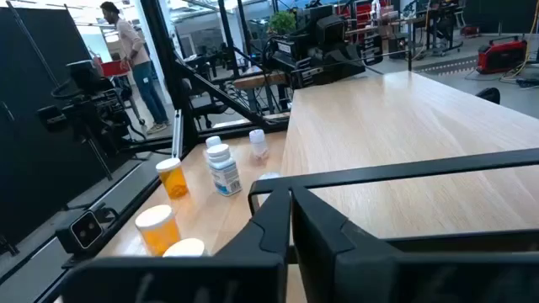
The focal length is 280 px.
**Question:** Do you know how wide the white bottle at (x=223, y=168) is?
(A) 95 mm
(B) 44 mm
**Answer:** B

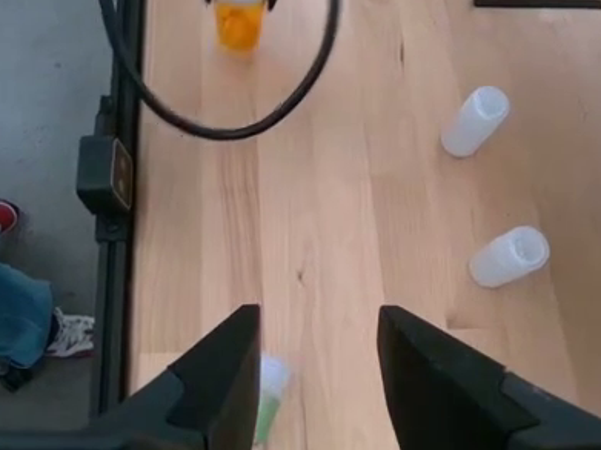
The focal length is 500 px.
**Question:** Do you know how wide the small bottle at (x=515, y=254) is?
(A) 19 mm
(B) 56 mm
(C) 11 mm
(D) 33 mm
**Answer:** D

